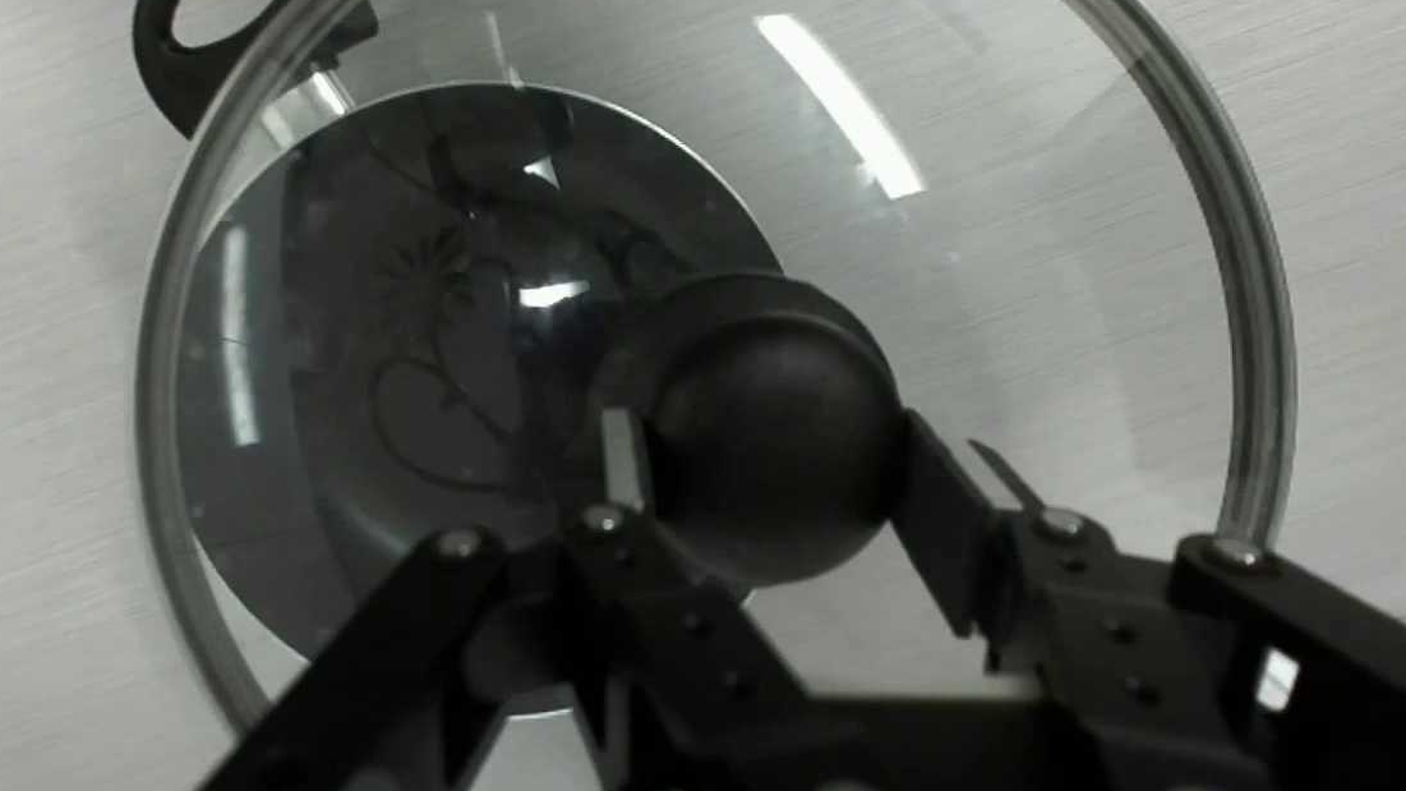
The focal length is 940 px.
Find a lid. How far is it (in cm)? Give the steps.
Location: (374, 314)
Endpoints: (142, 349), (1241, 152)
Apparent size = sqrt((1241 - 142)^2 + (349 - 152)^2) = 1117 px
Real size ≈ 24.7 cm
Distance from the camera = focal length * real size / apparent size = 940 * 24.7 / 1117 = 20.8 cm
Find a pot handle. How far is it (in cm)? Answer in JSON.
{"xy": [181, 72], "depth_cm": 32.4}
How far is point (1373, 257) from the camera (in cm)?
45.1
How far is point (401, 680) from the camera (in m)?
0.10
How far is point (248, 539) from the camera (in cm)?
20.9
